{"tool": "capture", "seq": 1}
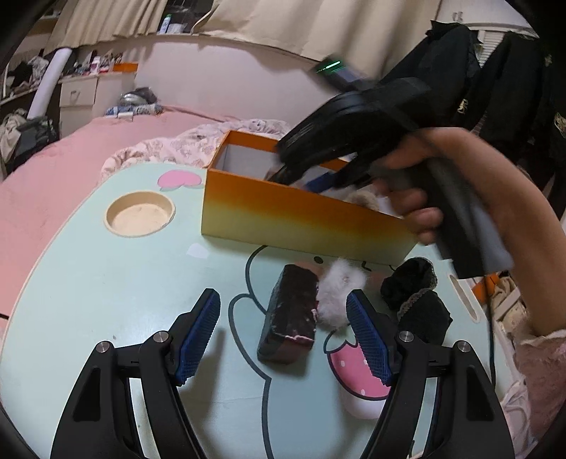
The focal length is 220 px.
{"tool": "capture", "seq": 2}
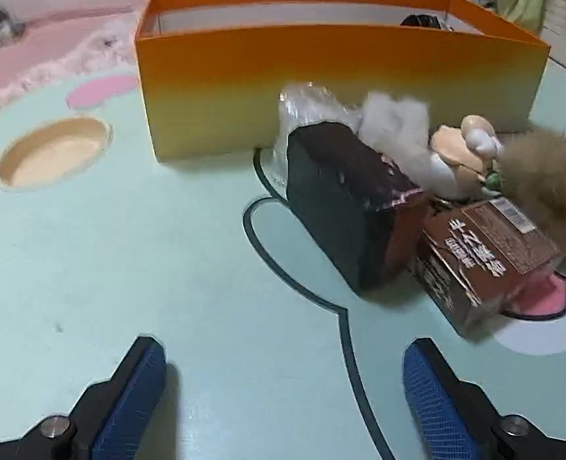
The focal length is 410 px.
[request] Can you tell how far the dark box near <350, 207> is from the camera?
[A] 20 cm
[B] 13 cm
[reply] B
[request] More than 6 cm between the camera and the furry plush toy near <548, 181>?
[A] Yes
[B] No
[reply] A
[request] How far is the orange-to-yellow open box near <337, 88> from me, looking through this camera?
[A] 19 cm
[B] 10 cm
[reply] A
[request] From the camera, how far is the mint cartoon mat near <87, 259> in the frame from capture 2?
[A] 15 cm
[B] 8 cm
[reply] A
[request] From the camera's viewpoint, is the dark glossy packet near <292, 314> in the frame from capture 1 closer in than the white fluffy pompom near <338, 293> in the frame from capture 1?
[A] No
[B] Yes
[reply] B
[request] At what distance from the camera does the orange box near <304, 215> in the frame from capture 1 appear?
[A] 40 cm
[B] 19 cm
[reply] B
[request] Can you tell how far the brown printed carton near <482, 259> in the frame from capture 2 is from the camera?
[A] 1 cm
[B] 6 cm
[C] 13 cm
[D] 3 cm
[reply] C
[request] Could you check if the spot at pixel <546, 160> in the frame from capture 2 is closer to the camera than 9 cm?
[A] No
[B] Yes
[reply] A
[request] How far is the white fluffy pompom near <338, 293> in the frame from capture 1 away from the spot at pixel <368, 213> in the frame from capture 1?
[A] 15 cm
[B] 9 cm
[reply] B
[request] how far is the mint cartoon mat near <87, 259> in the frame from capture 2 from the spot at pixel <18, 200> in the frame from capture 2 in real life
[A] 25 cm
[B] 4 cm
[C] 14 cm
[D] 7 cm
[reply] D
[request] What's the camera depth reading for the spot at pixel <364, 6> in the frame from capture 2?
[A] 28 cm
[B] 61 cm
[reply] A
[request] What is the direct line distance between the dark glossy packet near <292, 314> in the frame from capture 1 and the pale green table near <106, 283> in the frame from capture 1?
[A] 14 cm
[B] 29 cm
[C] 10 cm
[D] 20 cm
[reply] A
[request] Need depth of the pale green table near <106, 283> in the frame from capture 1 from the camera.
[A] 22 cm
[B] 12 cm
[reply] B
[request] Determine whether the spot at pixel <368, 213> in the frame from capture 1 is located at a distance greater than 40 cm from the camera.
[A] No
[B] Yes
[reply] A
